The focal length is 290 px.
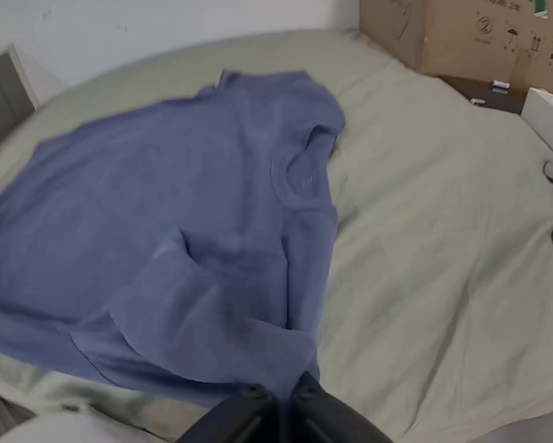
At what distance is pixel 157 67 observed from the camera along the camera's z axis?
773 millimetres

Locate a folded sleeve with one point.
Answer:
(195, 285)

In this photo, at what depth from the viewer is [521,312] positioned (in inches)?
6.29

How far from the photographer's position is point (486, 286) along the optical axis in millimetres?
181

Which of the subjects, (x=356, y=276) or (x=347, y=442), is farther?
(x=356, y=276)

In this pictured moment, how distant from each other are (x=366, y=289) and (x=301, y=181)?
0.373 ft

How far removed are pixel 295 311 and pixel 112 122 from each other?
1.580 feet

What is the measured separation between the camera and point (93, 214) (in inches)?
10.95

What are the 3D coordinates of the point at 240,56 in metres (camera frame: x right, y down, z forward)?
(-0.096, -0.443, 0.686)

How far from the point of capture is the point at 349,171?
0.29 metres

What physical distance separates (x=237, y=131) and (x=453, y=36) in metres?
0.52

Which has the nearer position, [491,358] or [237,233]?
[491,358]

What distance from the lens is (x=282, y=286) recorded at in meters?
0.19

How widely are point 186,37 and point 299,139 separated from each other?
1.01 metres

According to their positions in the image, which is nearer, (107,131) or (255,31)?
(107,131)

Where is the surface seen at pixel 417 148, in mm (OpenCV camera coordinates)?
(167, -91, 311)

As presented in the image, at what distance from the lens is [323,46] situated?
27.25 inches

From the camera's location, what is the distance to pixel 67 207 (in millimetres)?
297
